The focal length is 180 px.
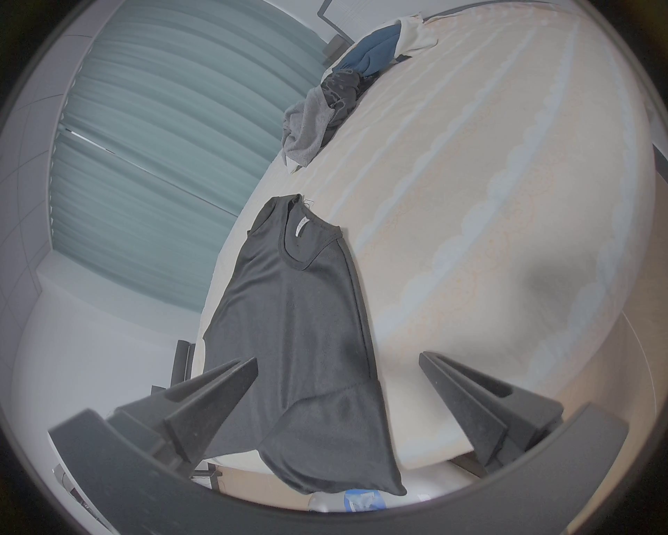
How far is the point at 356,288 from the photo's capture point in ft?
0.464

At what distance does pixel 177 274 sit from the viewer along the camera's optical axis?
168.6 centimetres

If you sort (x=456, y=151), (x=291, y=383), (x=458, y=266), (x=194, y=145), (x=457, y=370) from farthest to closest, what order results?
(x=194, y=145) → (x=291, y=383) → (x=456, y=151) → (x=458, y=266) → (x=457, y=370)

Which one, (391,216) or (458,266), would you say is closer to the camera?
(458,266)

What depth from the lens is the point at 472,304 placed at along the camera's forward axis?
3.14 inches

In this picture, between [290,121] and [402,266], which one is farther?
[290,121]

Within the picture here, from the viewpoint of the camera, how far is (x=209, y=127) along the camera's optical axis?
1.020 m

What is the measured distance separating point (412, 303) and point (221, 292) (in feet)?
2.351

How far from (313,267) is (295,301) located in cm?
4.3

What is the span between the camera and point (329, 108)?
0.318 metres

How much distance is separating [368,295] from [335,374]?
0.063 meters

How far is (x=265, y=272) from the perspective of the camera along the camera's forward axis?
1.004 feet

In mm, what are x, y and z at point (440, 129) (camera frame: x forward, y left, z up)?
(134, -105, 136)

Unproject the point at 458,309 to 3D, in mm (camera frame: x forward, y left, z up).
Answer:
(84, -68, -23)

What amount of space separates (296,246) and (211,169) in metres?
1.600

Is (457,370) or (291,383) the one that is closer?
(457,370)

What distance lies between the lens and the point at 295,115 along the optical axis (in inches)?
13.78

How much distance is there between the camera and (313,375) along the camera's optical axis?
131 mm

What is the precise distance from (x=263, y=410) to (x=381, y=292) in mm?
185

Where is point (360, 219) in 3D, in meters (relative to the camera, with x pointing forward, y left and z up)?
(0.176, -0.027, 0.048)

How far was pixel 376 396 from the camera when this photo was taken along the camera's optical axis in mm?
93

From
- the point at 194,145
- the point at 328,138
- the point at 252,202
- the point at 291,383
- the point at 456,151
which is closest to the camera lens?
the point at 456,151

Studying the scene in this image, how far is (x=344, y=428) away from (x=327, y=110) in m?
0.503
